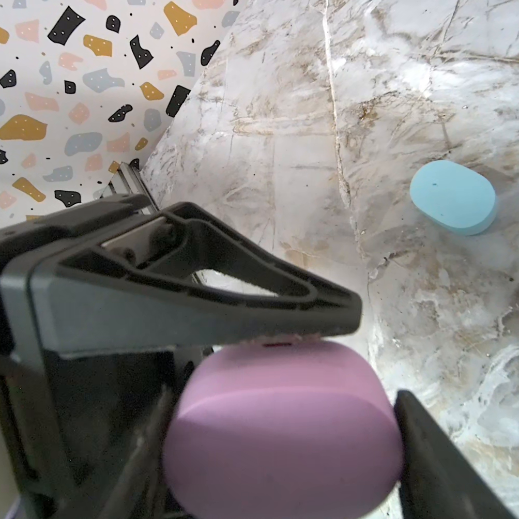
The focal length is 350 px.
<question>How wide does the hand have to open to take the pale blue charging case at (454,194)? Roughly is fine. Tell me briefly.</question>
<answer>Best guess: 4cm.</answer>
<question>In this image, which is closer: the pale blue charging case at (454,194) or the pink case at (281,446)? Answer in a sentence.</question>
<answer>The pink case is closer.</answer>
